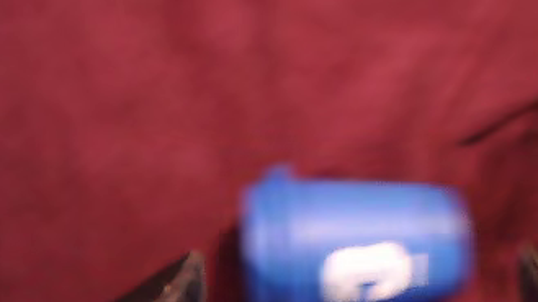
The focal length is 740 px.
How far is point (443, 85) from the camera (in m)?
0.201
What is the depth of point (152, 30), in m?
0.199
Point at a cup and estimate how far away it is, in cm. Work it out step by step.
Position in the image: (332, 250)
Edges: (242, 255), (470, 255)
Apparent size = 470 - 242 = 228 px
Real size ≈ 4.8 cm
Distance = focal length · real size / apparent size = 740 · 4.8 / 228 = 15.6 cm
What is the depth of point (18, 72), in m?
0.186
